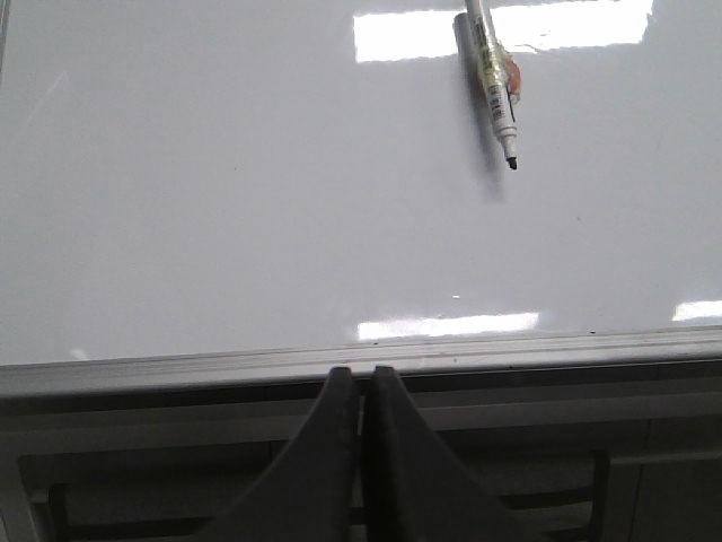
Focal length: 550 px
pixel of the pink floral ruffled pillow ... pink floral ruffled pillow not visible
